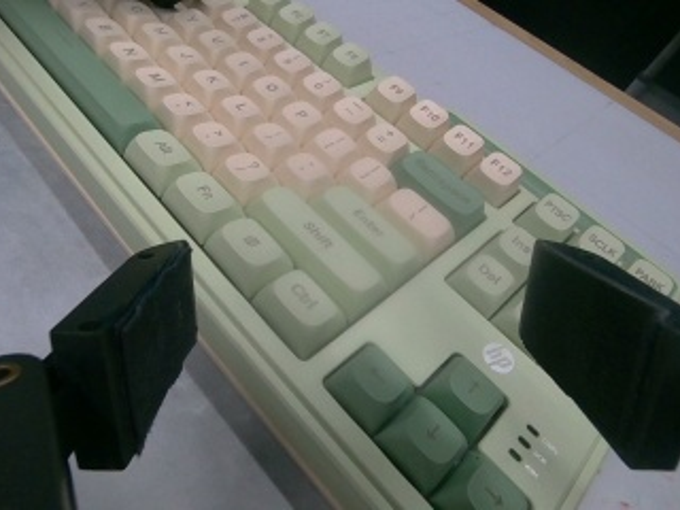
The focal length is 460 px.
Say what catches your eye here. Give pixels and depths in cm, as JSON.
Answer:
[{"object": "green arrow keys", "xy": [426, 409], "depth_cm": 11.8}]

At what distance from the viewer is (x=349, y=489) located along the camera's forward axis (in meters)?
0.111

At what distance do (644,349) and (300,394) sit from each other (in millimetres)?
77

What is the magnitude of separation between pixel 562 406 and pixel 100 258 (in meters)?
0.150

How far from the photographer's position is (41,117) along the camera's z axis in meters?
0.160

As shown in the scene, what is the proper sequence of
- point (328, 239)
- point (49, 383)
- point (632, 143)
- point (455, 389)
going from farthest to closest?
point (632, 143)
point (328, 239)
point (455, 389)
point (49, 383)

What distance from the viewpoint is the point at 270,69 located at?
197mm

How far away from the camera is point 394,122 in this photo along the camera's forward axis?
199mm

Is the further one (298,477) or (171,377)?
(298,477)

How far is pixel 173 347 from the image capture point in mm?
82

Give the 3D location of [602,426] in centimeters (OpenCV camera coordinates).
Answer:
(4.3, 2.8, 7.6)

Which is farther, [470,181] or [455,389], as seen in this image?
[470,181]

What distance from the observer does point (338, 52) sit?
0.208 meters

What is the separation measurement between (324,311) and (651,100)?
1.648 metres

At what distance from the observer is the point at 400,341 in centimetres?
13.6

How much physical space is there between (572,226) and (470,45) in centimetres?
24.1

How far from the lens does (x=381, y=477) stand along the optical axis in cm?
11.0

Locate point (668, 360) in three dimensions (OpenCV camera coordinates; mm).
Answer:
(46, 15, 67)
